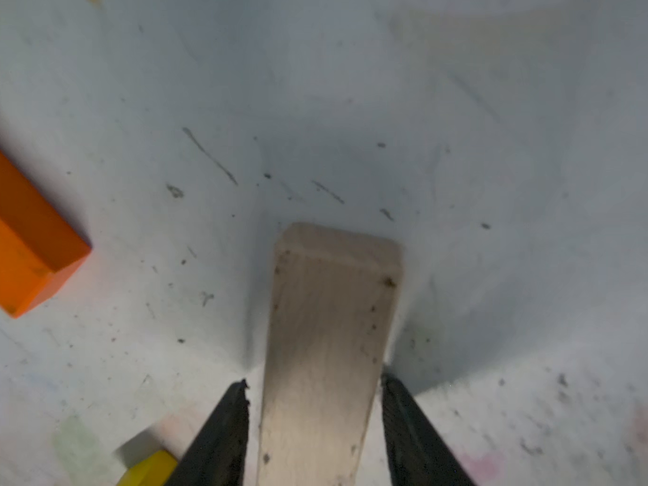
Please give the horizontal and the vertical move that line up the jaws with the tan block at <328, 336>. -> 0.2 in right; 1.1 in up
